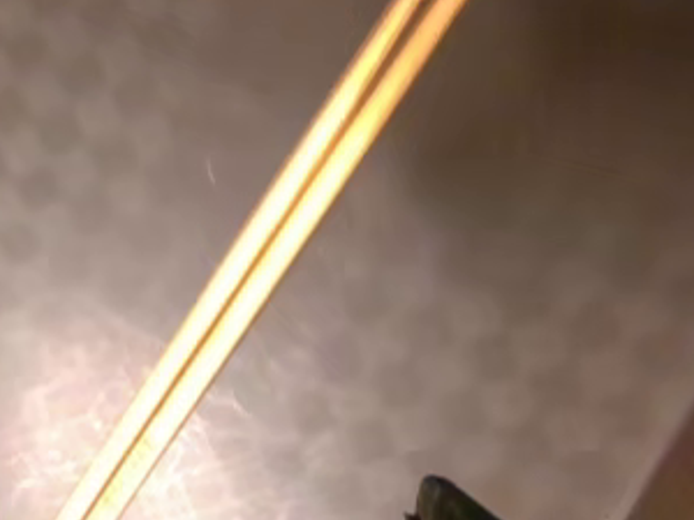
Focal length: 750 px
<question>Distance of the surface at (135, 1) from the lens?
Options: 10.1cm | 19.8cm</question>
<answer>19.8cm</answer>
<question>depth from camera for the surface at (507, 431)
Options: 20.8cm | 11.4cm</question>
<answer>20.8cm</answer>
<question>Range to the surface at (72, 253)?
Options: 31.3cm | 20.7cm</question>
<answer>20.7cm</answer>
<question>How far does the surface at (227, 387) lie from the point of view of this shot?
Options: 13.6cm | 21.0cm | 8.9cm</question>
<answer>21.0cm</answer>
